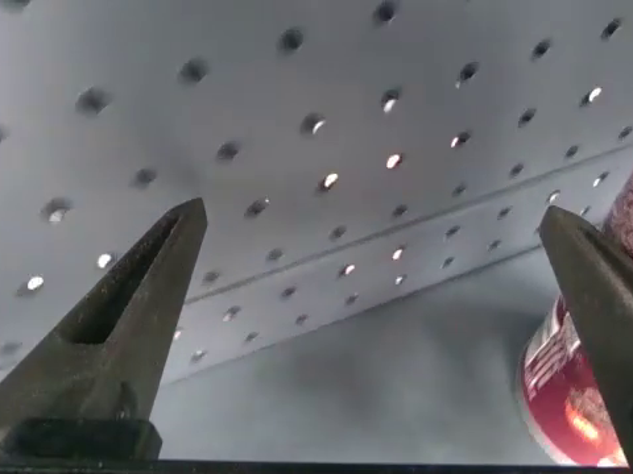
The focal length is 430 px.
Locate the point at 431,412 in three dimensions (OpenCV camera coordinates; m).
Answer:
(0.048, 0.074, 0.178)

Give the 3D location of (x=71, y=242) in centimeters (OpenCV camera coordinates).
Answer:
(-7.2, 0.2, 13.0)

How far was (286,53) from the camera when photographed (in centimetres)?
10.7

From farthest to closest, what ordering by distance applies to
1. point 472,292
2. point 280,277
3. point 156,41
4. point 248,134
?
point 472,292 > point 280,277 > point 248,134 > point 156,41

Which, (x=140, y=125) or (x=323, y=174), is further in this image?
(x=323, y=174)

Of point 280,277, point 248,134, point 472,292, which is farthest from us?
point 472,292

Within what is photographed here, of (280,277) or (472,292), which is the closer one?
(280,277)

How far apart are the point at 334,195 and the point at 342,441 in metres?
0.103

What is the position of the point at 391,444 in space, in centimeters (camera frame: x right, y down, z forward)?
(3.0, 8.4, 17.3)

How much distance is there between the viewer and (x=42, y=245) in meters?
0.127

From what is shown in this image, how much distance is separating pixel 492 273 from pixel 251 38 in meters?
0.163

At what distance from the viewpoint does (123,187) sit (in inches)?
4.76

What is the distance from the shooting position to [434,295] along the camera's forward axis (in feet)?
0.684

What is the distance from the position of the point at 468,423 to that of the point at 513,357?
0.036 metres

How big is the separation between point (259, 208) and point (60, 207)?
55 millimetres

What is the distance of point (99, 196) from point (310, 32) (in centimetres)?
7.2

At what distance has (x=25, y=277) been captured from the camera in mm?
134

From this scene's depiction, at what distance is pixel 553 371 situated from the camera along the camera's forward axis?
0.494 feet

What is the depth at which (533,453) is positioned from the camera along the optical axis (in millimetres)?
163

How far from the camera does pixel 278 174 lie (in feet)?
0.437

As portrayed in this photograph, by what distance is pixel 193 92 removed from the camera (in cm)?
10.7

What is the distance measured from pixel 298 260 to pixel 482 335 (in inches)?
3.72

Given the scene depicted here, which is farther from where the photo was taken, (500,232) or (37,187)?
(500,232)
